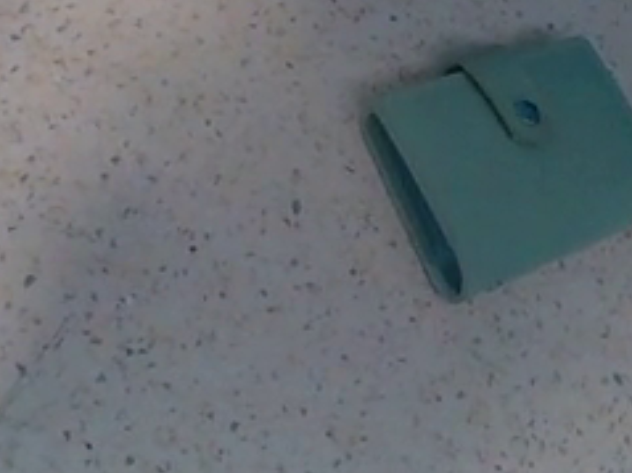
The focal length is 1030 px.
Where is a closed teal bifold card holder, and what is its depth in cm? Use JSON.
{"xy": [516, 165], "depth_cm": 36.4}
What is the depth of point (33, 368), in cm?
30.4
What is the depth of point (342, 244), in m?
0.35
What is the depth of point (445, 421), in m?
0.34
